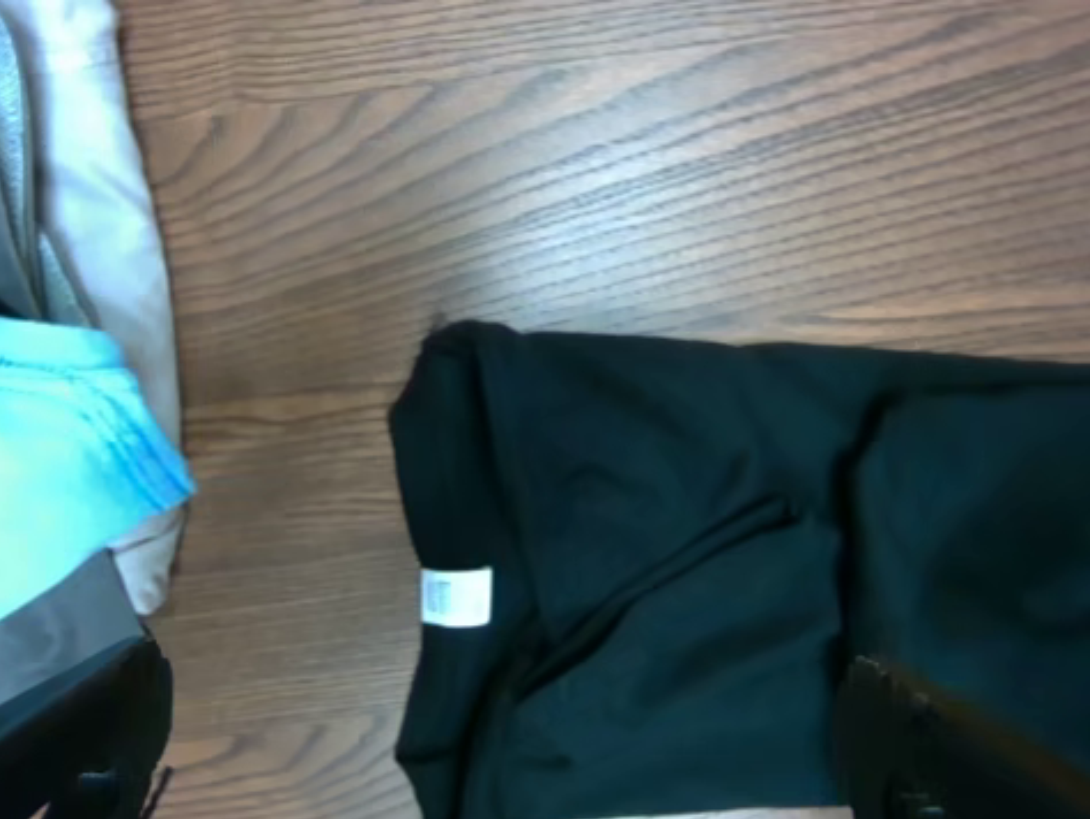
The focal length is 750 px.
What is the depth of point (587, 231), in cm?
33.0
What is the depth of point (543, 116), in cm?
32.2
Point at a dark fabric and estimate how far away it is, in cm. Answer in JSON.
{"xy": [748, 514], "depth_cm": 33.8}
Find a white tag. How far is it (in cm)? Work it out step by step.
Pixel: (451, 590)
Endpoints: (421, 598), (490, 598)
Size in the image = 490 - 421 = 69 px
True size ~ 3.2 cm
Distance = focal length * true size / size in the image = 750 * 3.2 / 69 = 34.8 cm
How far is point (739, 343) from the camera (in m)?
0.341
